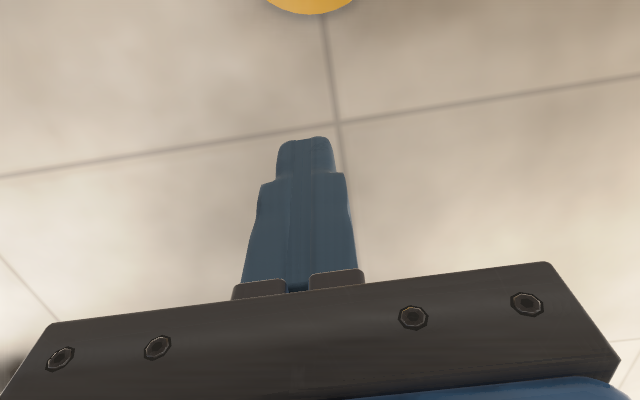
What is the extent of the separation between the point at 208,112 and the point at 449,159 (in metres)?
0.18

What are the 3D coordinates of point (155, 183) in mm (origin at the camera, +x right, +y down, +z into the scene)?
(-131, -13, 296)

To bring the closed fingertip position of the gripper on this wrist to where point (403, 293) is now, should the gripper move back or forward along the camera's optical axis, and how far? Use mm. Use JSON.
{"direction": "back", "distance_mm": 89}

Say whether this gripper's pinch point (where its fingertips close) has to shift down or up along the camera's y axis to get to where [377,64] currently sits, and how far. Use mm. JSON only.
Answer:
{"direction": "up", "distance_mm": 77}

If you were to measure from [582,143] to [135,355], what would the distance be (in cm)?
32.6

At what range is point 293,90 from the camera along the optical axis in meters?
0.26

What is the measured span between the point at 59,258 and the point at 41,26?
0.21m

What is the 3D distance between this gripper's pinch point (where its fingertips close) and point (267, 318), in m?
0.09

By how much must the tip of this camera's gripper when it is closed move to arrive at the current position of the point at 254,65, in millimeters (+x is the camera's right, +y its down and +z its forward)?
(-39, -76, 92)

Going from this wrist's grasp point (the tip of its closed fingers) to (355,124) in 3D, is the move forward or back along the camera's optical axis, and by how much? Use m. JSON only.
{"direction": "forward", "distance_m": 0.118}

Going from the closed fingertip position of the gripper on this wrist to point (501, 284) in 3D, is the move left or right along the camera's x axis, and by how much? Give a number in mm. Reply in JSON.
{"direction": "right", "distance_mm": 34}

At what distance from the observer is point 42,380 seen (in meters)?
0.06

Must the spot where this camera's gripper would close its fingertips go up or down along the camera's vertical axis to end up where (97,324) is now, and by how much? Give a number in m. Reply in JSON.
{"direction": "down", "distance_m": 0.036}

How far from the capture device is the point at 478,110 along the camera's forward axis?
266 millimetres

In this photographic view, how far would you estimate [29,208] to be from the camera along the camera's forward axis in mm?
308

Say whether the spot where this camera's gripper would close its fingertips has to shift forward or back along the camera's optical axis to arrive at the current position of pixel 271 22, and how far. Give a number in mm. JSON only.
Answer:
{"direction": "forward", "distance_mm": 78}

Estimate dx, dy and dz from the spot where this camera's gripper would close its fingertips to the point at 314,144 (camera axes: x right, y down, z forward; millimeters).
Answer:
(2, -8, -15)

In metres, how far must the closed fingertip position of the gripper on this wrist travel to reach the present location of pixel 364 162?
0.14

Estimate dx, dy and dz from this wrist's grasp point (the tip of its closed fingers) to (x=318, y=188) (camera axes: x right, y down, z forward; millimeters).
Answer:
(4, 9, -41)

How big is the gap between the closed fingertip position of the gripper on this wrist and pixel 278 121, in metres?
0.13
